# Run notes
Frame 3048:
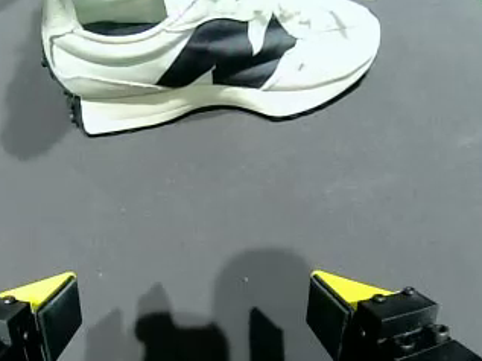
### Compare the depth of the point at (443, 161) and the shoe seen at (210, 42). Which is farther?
The point at (443, 161)

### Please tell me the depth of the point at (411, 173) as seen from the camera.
25.3 cm

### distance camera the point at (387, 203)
24.0 cm

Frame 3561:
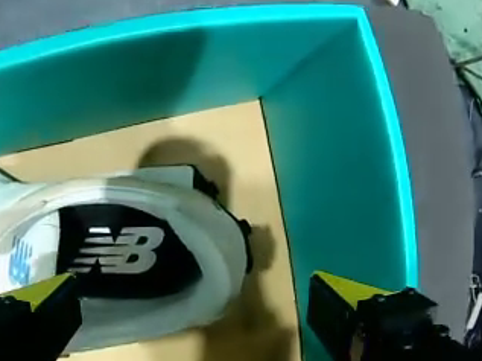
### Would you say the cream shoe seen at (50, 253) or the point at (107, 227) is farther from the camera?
The point at (107, 227)

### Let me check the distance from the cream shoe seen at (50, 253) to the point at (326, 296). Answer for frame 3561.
11.6 cm

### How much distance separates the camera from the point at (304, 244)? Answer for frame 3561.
22.4 cm

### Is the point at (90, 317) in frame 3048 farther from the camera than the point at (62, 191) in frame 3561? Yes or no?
Yes

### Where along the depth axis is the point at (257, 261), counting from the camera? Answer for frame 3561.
24.6 cm

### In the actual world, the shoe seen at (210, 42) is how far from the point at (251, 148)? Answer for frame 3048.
8.9 cm

